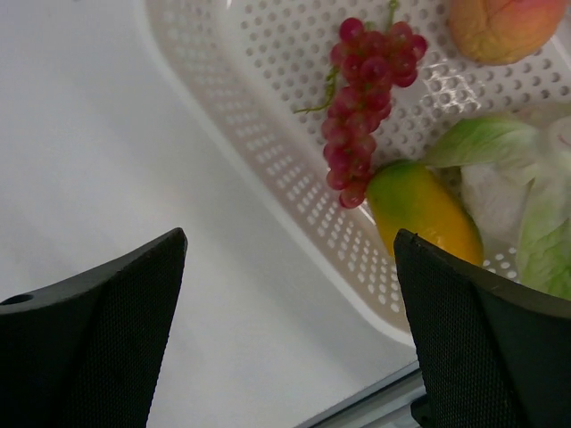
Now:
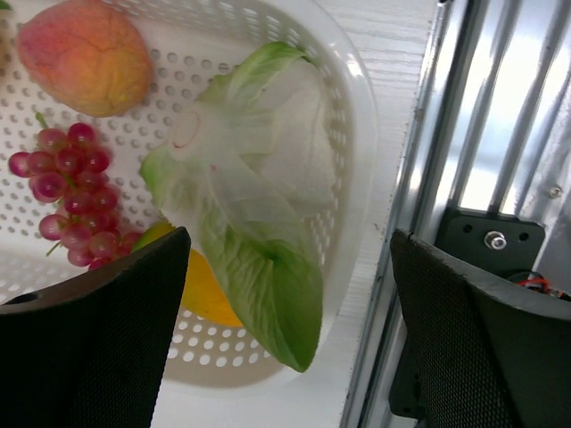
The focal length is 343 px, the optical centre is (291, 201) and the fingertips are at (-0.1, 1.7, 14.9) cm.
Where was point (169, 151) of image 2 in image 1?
[550, 139]
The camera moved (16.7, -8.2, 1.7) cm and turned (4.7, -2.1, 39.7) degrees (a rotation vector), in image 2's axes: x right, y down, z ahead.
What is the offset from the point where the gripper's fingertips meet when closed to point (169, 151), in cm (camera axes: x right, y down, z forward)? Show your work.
Match in image 1: (550, 139)
Lens distortion: small
With the camera's turn undone = (550, 139) rotated by (-4.7, 2.1, -39.7) degrees = (470, 11)
Shift in x = 470 − 169 = 301 px
Pixels from centre = 470 − 291 = 179 px
Depth = (focal length × move right − pixels from centre × move ahead) / shift = (343 × 16.7 − 179 × 1.7) / 301 = (5728.1 − 304.3) / 301 = 5423.8 / 301 = 18.0 cm
Right of the camera = (x − centre x) × depth / focal length = (169 − 291) × 18.0 / 343 = -6.4 cm
Down from the camera = (y − centre y) × depth / focal length = (151 − 201) × 18.0 / 343 = -2.6 cm
Offset = (right, down, depth) − fingertips = (-6.4, -2.6, 18.0) − (-0.1, 1.7, 14.9) = (-6.3, -4.3, 3.1) cm
Between the fingers? no
